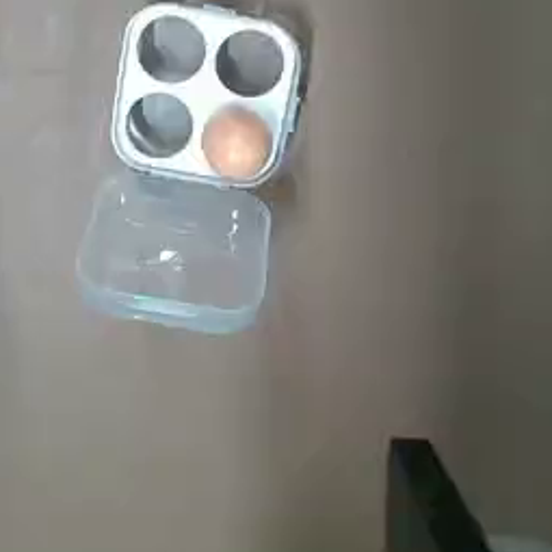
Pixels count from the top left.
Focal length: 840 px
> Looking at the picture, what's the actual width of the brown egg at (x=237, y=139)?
4.2 cm
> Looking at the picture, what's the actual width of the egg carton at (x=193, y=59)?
10.9 cm
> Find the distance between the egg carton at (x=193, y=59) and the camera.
51.2 cm
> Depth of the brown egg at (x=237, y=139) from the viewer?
48.5 cm
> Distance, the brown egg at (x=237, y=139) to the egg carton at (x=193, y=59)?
6.2 cm
